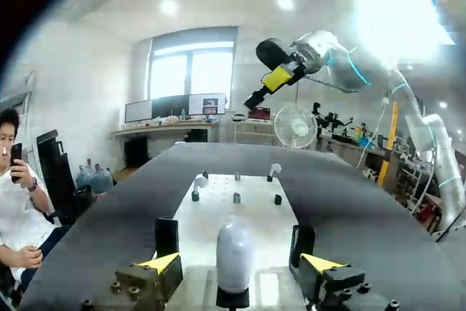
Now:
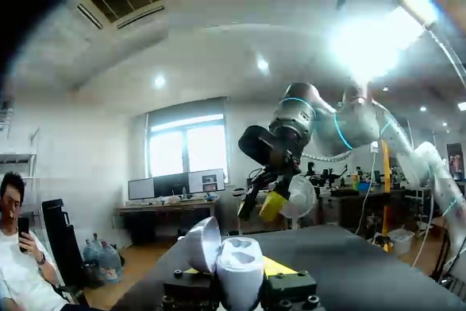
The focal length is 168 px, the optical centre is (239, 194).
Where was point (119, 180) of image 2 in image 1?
[116, 104]
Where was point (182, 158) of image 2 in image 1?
[184, 81]
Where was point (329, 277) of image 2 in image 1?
[328, 186]
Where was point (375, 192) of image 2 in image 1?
[375, 150]
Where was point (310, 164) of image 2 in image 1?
[316, 104]
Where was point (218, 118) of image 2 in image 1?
[228, 46]
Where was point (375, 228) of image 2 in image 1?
hidden
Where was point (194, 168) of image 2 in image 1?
[196, 91]
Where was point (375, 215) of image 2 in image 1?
[371, 172]
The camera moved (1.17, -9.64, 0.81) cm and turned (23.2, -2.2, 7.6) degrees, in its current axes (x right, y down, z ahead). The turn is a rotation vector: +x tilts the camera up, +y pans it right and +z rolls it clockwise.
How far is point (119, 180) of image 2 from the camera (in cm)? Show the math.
In image 1: (116, 104)
Lens distortion: too large to triangulate
Depth ≈ 237.6 cm
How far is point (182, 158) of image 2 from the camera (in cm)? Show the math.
In image 1: (184, 81)
Lens distortion: too large to triangulate
Depth ≈ 290.3 cm
